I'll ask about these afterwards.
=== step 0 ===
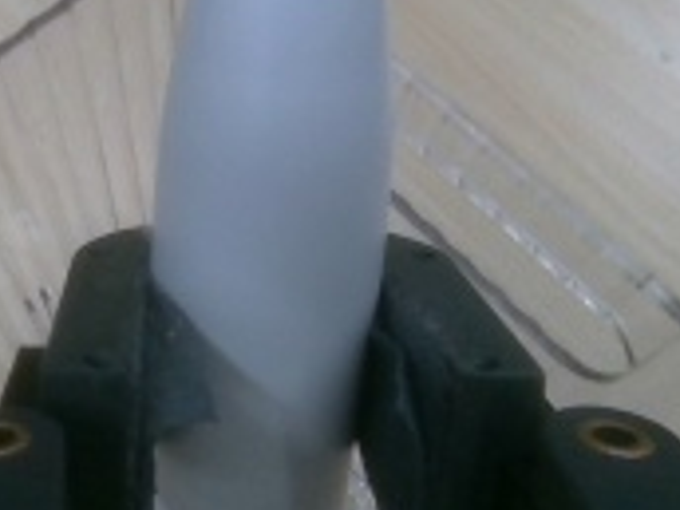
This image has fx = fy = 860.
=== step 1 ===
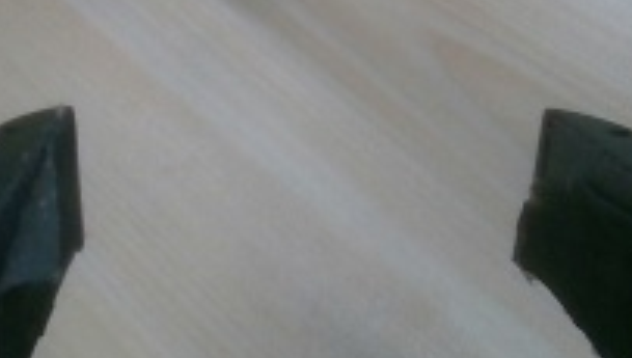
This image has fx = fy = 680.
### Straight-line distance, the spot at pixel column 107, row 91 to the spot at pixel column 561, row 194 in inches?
Approx. 5.3 inches

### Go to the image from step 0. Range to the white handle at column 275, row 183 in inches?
Approx. 3.2 inches

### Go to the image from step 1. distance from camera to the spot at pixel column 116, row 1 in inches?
Approx. 8.0 inches

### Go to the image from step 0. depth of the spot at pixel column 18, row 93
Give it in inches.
Approx. 9.2 inches

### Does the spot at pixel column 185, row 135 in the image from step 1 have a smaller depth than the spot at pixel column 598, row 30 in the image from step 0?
Yes

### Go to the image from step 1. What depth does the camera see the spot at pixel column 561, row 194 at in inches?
Approx. 3.8 inches

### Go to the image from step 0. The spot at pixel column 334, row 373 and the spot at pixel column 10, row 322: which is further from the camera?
The spot at pixel column 10, row 322

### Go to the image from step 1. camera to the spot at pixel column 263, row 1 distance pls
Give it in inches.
Approx. 8.1 inches

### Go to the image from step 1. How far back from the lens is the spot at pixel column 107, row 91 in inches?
Approx. 7.4 inches

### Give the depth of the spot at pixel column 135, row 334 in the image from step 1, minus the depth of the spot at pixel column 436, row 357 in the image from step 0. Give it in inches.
3.1 inches

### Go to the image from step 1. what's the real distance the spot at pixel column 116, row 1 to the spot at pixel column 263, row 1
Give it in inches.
Approx. 1.8 inches

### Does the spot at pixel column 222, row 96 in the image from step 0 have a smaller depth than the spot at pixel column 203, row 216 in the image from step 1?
Yes

